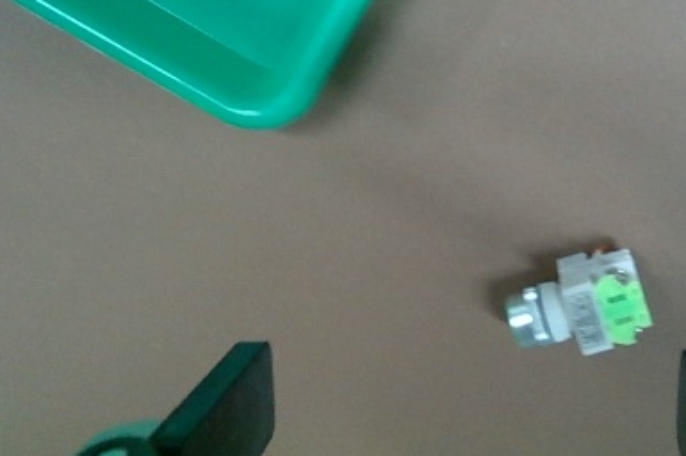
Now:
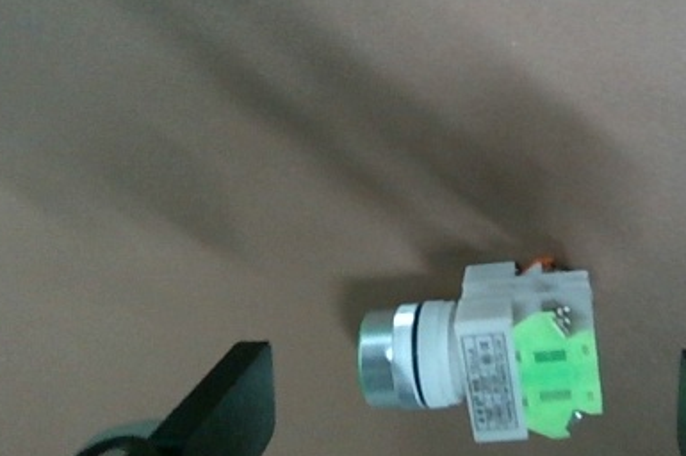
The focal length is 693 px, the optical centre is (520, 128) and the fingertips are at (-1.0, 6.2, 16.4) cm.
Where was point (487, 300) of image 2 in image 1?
[574, 275]
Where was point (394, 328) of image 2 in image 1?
[526, 301]
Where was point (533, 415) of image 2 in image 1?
[614, 334]
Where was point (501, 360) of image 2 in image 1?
[591, 306]
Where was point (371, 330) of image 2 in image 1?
[513, 305]
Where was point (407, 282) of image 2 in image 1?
[522, 275]
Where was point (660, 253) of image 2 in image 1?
[667, 229]
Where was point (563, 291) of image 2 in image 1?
[616, 262]
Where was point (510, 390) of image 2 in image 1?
[599, 322]
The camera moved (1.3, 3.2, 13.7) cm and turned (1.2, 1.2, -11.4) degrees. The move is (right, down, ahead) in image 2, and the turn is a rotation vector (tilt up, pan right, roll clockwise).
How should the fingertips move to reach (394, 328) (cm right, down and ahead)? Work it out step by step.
Match in image 1: (526, 301)
Lens distortion: small
Corrected for the turn = (526, 301) rotated by (-1.2, -1.2, 11.4) degrees = (476, 313)
Shift in x = 476 - 394 = 82 px
Pixels from centre = 476 - 520 = -44 px
Depth = (focal length * move right - pixels from centre * move ahead) / shift = (693 * 1.3 - (-44) * 13.7) / 82 = (900.9 - (-602.8)) / 82 = 1503.7 / 82 = 18.3 cm
Right of the camera = (x - centre x) * depth / focal length = (394 - 520) * 18.3 / 693 = -3.3 cm
Down from the camera = (y - centre y) * depth / focal length = (328 - 128) * 18.3 / 693 = 5.3 cm
Offset = (right, down, depth) - fingertips = (-3.3, 5.3, 18.3) - (-1.0, 6.2, 16.4) = (-2.3, -0.9, 1.9) cm
Is that point where the fingertips would close? no
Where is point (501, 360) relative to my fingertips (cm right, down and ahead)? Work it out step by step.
Match in image 1: (591, 306)
Lens distortion: small
Corrected for the turn = (591, 306) rotated by (-1.2, -1.2, 11.4) degrees = (539, 330)
Shift in x = 539 - 501 = 38 px
Pixels from centre = 539 - 520 = 19 px
Depth = (focal length * move right - pixels from centre * move ahead) / shift = (693 * 1.3 - 19 * 13.7) / 38 = (900.9 - 260.3) / 38 = 640.6 / 38 = 16.9 cm
Right of the camera = (x - centre x) * depth / focal length = (501 - 520) * 16.9 / 693 = -0.5 cm
Down from the camera = (y - centre y) * depth / focal length = (360 - 128) * 16.9 / 693 = 5.7 cm
Offset = (right, down, depth) - fingertips = (-0.5, 5.7, 16.9) - (-1.0, 6.2, 16.4) = (0.5, -0.5, 0.5) cm
Is that point where the fingertips would close? maybe
